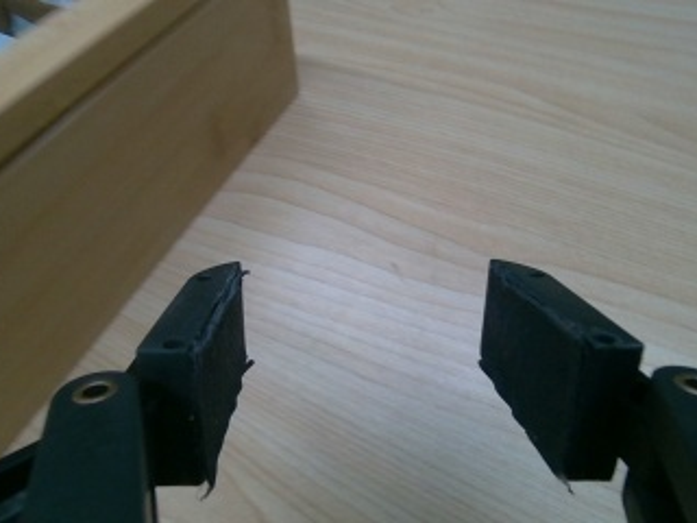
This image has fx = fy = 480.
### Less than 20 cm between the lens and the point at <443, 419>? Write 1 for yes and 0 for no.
1

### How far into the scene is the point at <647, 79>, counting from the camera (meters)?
The point at <647, 79> has a depth from the camera of 0.256 m.

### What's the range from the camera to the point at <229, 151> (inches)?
Looking through the camera, the point at <229, 151> is about 8.4 in away.

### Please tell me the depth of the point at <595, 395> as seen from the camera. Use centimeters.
From where the picture was taken, the point at <595, 395> is about 7.2 cm away.

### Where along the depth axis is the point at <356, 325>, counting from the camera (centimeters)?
The range from the camera to the point at <356, 325> is 17.4 cm.

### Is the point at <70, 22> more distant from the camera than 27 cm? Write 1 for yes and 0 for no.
0

